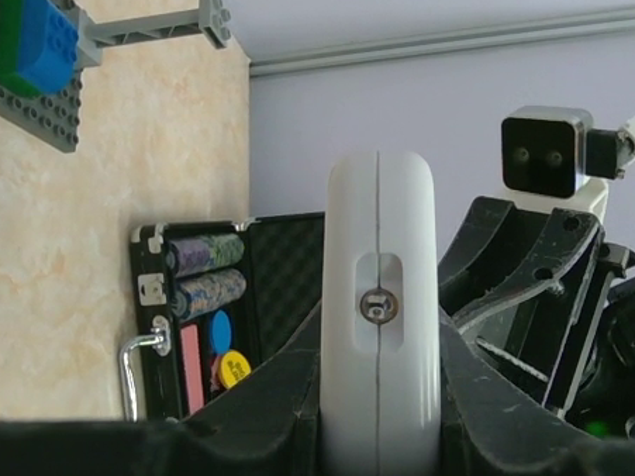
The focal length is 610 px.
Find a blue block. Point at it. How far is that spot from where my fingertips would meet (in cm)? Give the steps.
Where the fingertips would meet: pixel (380, 317), depth ≈ 14.9 cm
Blue block: pixel (48, 37), depth ≈ 40.5 cm
Ahead = object depth - fingertip depth = 40.5 - 14.9 = 25.6 cm
Right of the fingertips ≈ -22.3 cm
Down from the fingertips ≈ -15.4 cm
Straight-line distance = √(ahead² + right² + down²) = √(25.6² + (-22.3)² + (-15.4)²) = 37.3 cm
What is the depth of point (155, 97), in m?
0.654
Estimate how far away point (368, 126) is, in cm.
100.2
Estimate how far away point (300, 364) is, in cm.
10.4
